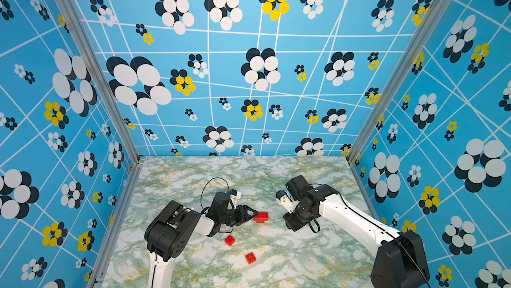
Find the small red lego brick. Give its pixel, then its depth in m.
(251, 259), 0.866 m
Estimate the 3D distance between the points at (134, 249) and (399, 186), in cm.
110.6
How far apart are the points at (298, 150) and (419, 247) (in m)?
0.836
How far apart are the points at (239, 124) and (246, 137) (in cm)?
9.0
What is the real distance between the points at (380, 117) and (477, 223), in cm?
55.5
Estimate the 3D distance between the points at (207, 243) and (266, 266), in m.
0.250
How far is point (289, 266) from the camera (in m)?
0.866
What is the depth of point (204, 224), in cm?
71.5
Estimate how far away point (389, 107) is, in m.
0.973
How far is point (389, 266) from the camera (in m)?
0.437
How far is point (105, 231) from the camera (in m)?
0.997
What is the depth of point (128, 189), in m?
1.142
